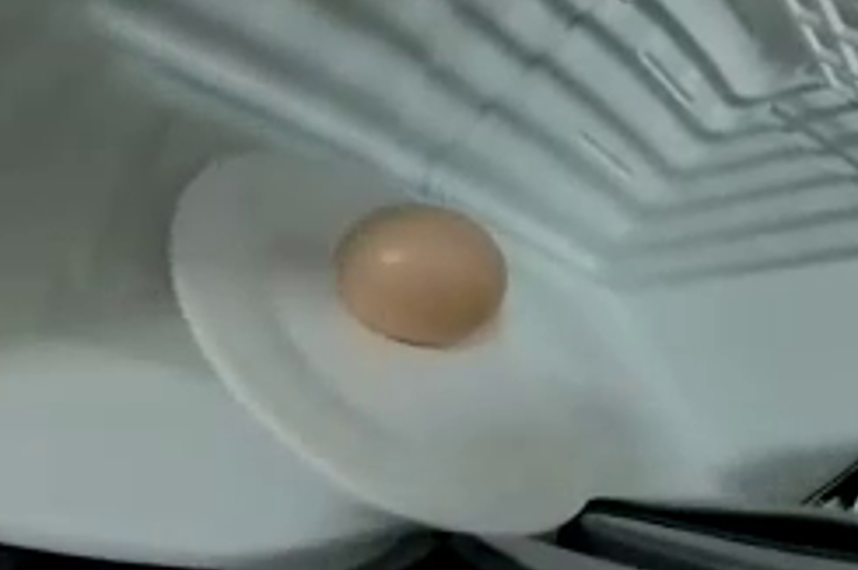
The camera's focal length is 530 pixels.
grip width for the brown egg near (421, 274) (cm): 4.8
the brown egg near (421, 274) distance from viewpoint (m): 0.141
